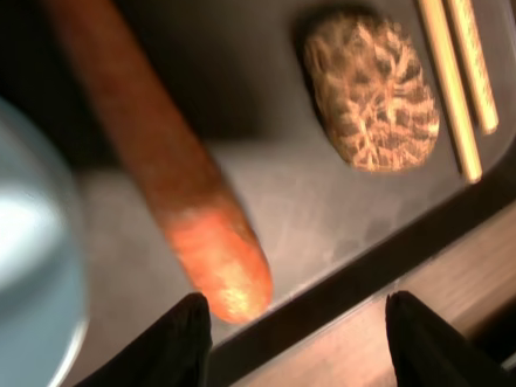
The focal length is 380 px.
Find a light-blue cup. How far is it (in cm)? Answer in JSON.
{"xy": [4, 285], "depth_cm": 13.5}
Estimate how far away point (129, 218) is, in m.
0.14
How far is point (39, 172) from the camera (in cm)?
12.7
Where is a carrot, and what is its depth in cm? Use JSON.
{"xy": [170, 165], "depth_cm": 11.3}
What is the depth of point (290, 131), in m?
0.15
